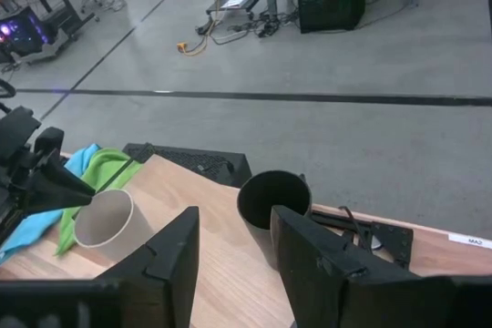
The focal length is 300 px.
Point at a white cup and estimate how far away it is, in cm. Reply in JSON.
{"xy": [124, 235], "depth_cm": 36.1}
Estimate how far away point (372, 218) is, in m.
0.530
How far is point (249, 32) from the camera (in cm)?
301.2
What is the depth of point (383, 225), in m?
0.508
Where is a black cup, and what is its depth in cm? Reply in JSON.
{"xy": [275, 187], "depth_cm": 34.3}
